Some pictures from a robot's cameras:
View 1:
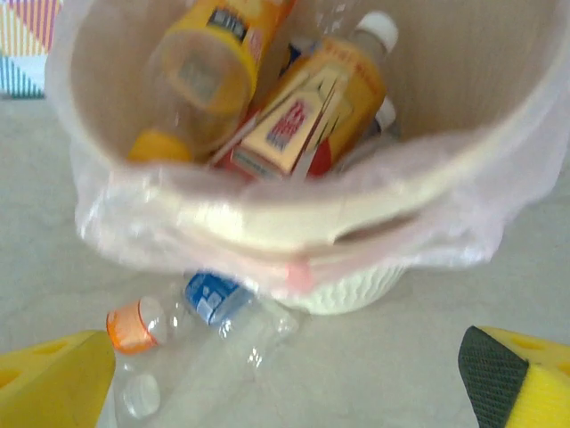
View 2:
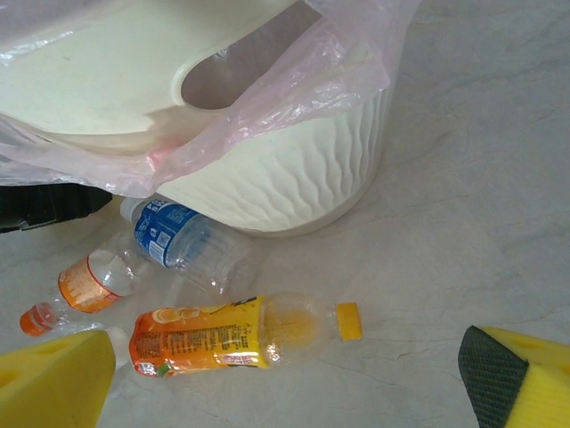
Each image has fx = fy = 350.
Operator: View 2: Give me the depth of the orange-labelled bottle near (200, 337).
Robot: 296 millimetres
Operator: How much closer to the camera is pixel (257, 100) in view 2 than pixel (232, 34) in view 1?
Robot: 94 millimetres
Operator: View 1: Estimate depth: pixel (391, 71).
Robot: 328 millimetres
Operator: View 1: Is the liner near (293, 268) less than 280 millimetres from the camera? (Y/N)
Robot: Y
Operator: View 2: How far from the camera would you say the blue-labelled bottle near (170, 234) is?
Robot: 331 millimetres
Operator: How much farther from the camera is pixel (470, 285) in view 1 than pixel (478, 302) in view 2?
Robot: 81 millimetres
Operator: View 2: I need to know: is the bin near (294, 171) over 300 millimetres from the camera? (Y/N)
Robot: N
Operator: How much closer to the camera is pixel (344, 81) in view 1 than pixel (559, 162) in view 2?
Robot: 113 millimetres
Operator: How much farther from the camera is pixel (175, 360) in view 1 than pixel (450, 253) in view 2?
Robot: 81 millimetres
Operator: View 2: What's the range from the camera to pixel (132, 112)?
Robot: 110 millimetres
